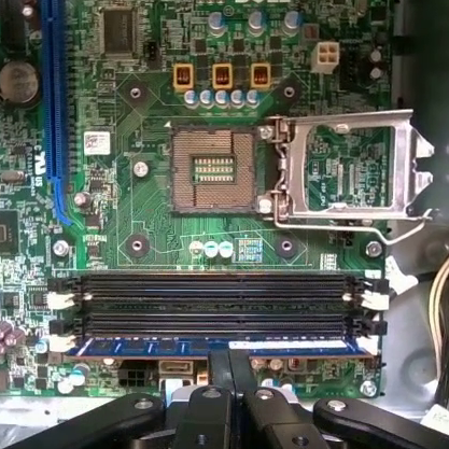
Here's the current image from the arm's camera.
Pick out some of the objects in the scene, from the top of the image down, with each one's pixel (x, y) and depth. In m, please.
- metal CPU socket bracket: [289, 136]; 0.203 m
- blue RAM stick: [194, 348]; 0.201 m

